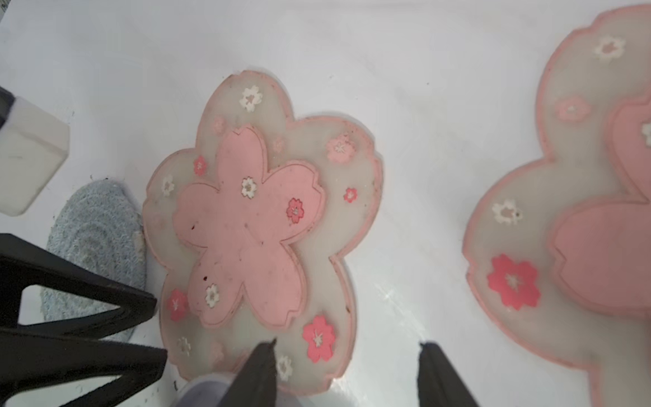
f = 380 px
what depth is the point at (134, 299) at
No need to be exact.
Answer: Roughly 21 cm
what's the real distance the point at (171, 192) to the point at (134, 299)
No need to be exact.
Answer: Roughly 6 cm
Please give distance of the point at (514, 364) from the point at (220, 8). No need to be exact.
Answer: Roughly 23 cm
